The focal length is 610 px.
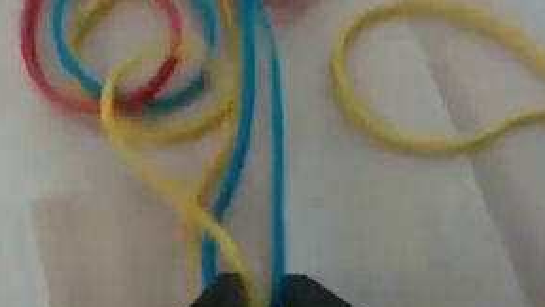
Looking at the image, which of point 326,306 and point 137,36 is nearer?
point 326,306

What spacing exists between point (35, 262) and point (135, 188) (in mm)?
23

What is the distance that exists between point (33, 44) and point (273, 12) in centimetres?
5.1

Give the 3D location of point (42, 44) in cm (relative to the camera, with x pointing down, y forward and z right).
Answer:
(-2.3, 12.6, -4.8)

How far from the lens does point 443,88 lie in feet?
0.430

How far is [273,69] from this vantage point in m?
0.128

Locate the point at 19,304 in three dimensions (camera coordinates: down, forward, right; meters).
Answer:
(0.028, 0.107, -0.046)

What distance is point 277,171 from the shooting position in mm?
121

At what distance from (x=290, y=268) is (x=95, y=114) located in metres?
0.049

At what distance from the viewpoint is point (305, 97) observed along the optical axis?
0.418 ft

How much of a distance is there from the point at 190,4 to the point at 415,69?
0.161 ft

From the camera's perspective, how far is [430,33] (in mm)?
136

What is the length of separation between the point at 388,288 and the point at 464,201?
2.3 cm

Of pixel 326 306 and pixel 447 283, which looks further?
pixel 447 283

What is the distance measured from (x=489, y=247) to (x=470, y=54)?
0.135 ft

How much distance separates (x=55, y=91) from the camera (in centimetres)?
12.1

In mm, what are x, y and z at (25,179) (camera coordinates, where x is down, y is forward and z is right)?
(5, 115, -48)

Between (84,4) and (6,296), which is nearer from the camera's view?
(6,296)

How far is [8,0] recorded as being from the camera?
12.9 centimetres

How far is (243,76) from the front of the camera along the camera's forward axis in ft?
0.416

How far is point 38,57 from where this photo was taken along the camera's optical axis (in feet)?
0.409
